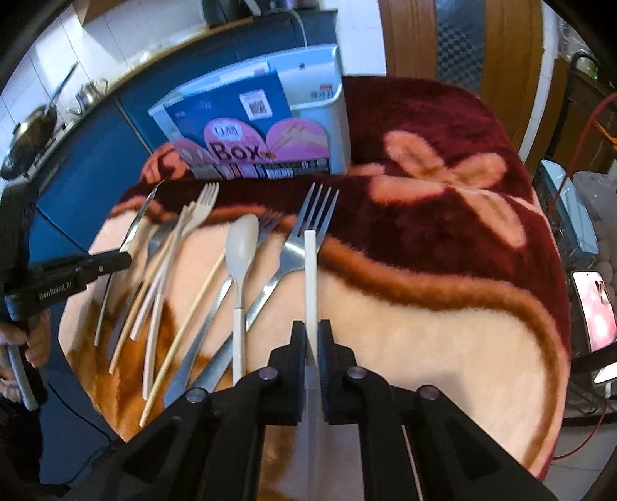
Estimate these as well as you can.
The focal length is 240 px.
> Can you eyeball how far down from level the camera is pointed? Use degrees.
56°
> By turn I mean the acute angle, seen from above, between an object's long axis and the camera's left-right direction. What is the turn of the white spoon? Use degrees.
89°
